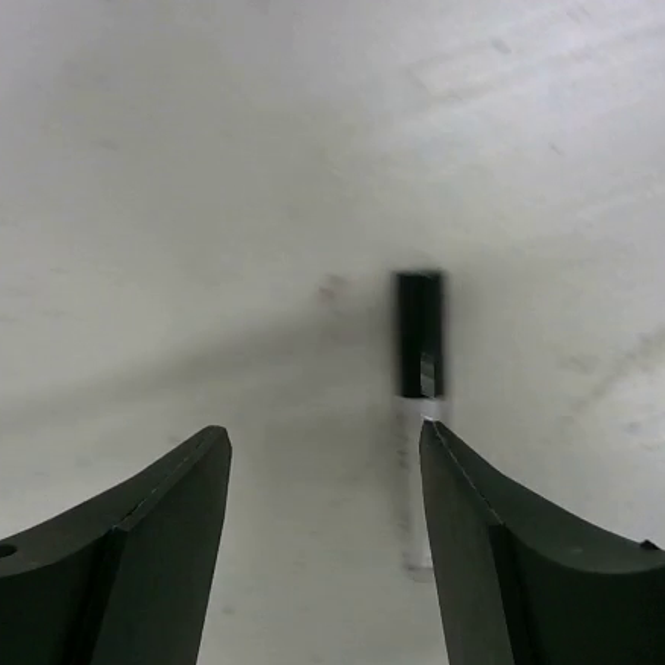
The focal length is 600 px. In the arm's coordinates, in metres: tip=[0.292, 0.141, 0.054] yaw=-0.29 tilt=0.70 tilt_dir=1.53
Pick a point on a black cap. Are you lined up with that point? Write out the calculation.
Black cap: pixel (421, 374)
Going straight down, the gripper lands at: (348, 405)
Offset right in the picture ≈ 0.022 m
Offset up in the picture ≈ 0.013 m
Picture right, in the arm's axes = (cos(yaw), sin(yaw)) = (cos(-0.29), sin(-0.29)) = (0.958, -0.286)
Picture up, in the arm's axes = (-sin(yaw), cos(yaw)) = (0.286, 0.958)
Move = offset right × picture right + offset up × picture up = 0.022 × (0.958, -0.286) + 0.013 × (0.286, 0.958) = (0.025, 0.006) m
Goal = tip + move = (0.292, 0.141) + (0.025, 0.006) = (0.317, 0.147) m
Length of the move = √(0.025² + 0.006²) = 0.026 m
Lined up (within 0.02 m)? 0.026 ≥ 0.02, so no
